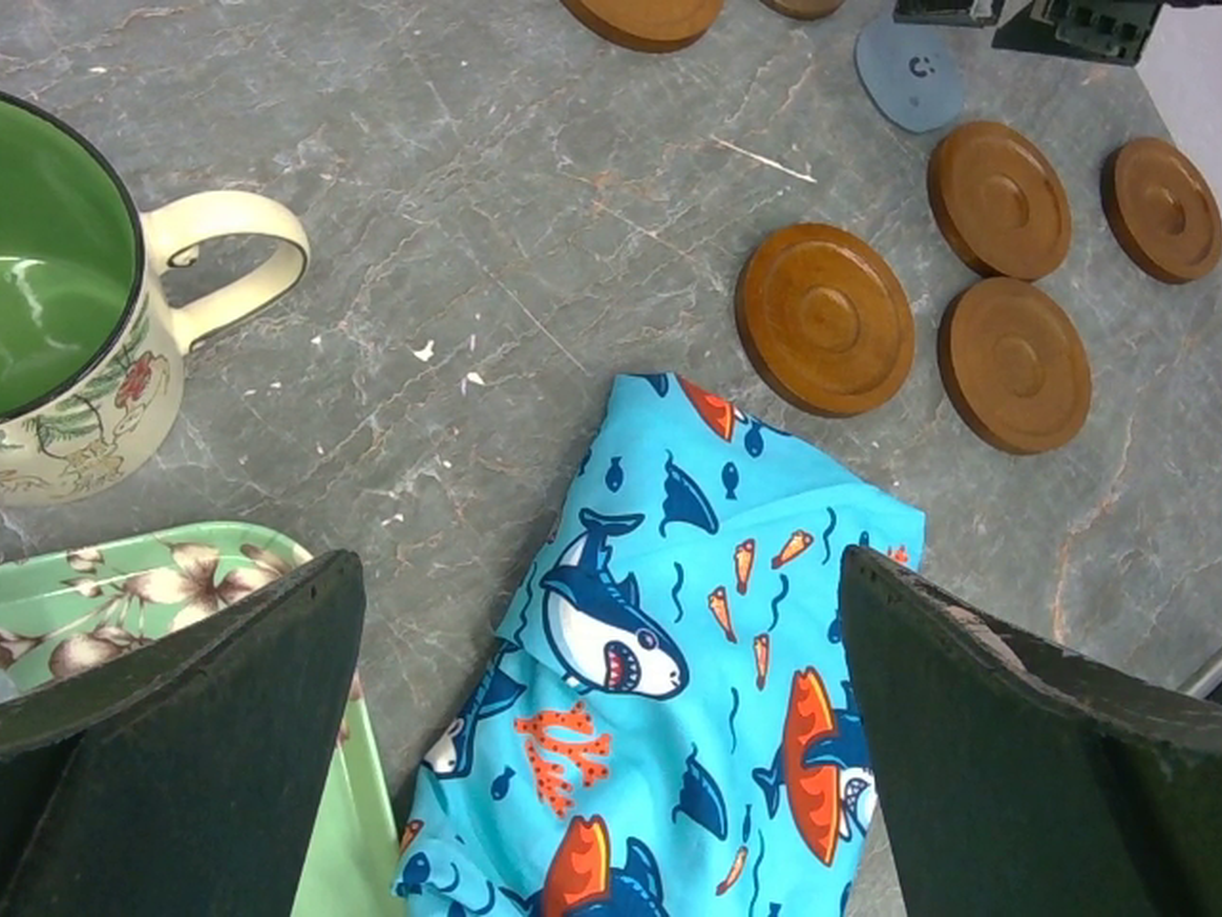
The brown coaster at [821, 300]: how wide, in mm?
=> Roughly 108mm
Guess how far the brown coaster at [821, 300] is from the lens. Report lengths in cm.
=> Roughly 45.0cm
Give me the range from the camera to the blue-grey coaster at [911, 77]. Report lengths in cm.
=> Roughly 52.4cm
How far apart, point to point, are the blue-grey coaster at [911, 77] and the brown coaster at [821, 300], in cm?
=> Roughly 19.1cm
